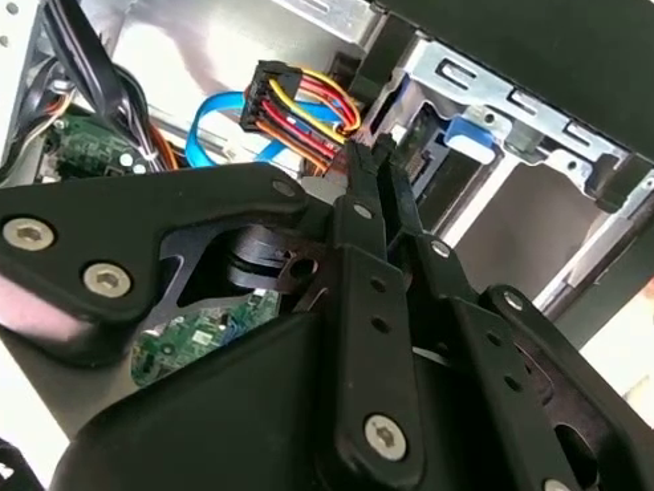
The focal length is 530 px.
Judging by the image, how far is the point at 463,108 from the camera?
16.8 centimetres

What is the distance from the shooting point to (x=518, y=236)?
10.22 inches

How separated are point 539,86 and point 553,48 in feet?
0.04

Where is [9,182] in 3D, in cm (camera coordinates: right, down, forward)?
(-20.7, -4.1, 34.0)

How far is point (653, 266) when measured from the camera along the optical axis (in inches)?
7.20

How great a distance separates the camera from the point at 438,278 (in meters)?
0.12

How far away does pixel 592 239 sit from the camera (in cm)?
18.7

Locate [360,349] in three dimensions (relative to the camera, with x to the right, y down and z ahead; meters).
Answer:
(0.005, 0.015, 0.078)

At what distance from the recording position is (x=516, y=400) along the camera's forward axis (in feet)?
0.28

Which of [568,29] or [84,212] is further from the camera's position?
[568,29]

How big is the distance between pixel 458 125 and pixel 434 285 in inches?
2.97

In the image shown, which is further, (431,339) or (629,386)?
(629,386)

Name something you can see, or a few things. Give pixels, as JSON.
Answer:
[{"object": "blue flat cable", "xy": [195, 132]}]

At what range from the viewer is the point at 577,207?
8.60 inches

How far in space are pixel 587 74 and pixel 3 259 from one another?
149mm

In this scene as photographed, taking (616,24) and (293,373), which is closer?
(293,373)

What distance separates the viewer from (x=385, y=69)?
0.15 meters
